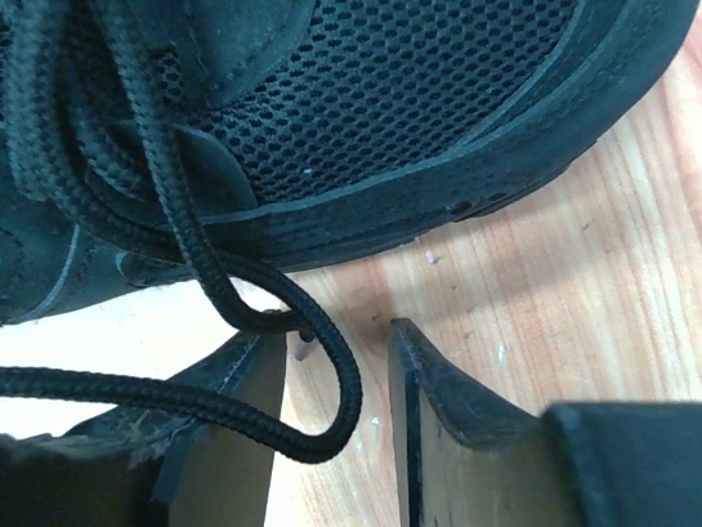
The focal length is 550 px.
Input: What's the distance from my viewpoint to the surface at (660, 57) (cm)? A rough figure will do. Digits only.
Output: 8
Input: Can you tell how far the surface at (608, 201) is from the camera (cm)? A rough figure will do. Digits only.
Output: 14
Input: How far away does the surface at (636, 406) sit from the point where this was shot (cm)? A rough figure will do. Digits only.
Output: 3
Input: Report the depth value at the surface at (300, 254). [cm] A rough figure will do. Digits only.
Output: 10
